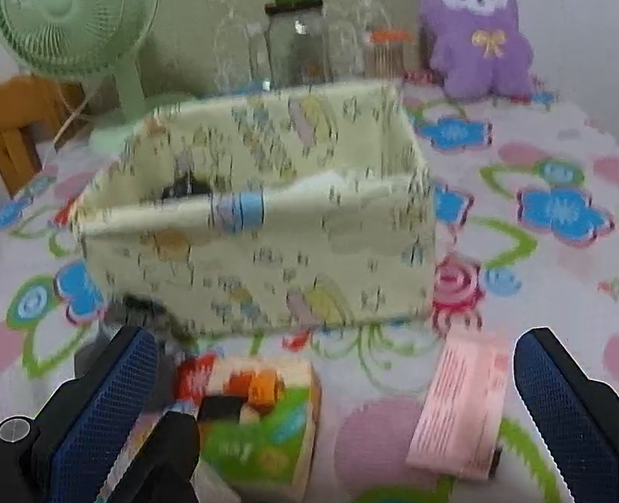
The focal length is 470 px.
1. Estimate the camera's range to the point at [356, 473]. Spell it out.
twenty centimetres
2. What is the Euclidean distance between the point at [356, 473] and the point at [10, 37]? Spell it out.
fifty-six centimetres
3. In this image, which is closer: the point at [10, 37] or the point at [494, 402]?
the point at [494, 402]
